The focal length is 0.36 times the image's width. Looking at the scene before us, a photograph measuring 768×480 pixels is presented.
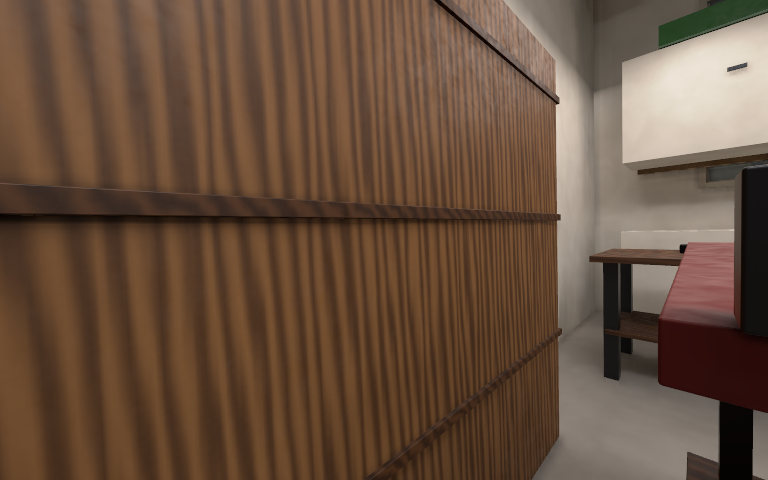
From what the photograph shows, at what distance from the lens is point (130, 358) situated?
0.35 metres

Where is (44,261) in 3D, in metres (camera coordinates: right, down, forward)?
(-0.345, 0.022, 0.300)

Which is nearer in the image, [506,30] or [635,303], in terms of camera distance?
[506,30]

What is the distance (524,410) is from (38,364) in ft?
4.40

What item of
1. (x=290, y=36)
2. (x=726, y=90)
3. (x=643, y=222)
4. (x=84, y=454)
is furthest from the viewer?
(x=643, y=222)

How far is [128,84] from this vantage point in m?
0.34

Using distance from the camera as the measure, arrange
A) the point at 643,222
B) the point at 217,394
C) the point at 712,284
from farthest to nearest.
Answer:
the point at 643,222 → the point at 217,394 → the point at 712,284

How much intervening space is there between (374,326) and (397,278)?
0.377ft

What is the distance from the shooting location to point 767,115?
2.20 metres

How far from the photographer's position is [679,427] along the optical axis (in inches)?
58.24

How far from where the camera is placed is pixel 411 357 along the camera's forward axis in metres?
0.69

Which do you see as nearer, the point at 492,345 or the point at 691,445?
the point at 492,345

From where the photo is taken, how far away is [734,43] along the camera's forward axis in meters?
2.30

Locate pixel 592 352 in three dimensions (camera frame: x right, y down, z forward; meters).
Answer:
(1.676, 0.904, 2.378)

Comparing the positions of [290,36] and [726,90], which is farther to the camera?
[726,90]

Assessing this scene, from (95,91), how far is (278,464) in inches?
22.05

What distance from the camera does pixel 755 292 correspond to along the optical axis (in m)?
0.14

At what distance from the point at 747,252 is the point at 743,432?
0.95 m

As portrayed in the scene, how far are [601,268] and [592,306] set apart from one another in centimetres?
46.3

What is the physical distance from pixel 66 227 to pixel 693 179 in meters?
4.34

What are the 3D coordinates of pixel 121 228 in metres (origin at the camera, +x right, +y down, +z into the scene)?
(-0.302, -0.013, 0.341)

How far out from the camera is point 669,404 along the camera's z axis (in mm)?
1669

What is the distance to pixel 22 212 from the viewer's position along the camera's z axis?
0.28m
